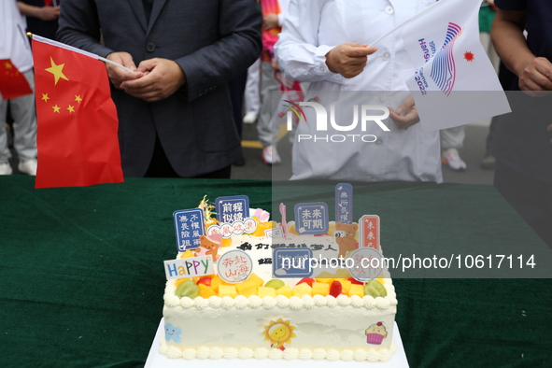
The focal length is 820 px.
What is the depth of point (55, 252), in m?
1.833
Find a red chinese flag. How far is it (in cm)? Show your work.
Pixel: (74, 118)
Endpoints: (59, 43), (85, 185)
Apparent size = √((85 - 59)² + (185 - 43)²) = 144 px
Physical size ≈ 30.9 cm
Depth = focal length · physical size / apparent size = 820 · 30.9 / 144 = 176.0 cm
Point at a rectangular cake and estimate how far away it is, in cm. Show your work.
Pixel: (279, 304)
Endpoints: (165, 304), (395, 304)
Apparent size = 395 - 165 = 230 px
Physical size ≈ 42.4 cm
Depth = focal length · physical size / apparent size = 820 · 42.4 / 230 = 151.2 cm
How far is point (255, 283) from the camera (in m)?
1.530
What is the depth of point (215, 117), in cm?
220.7
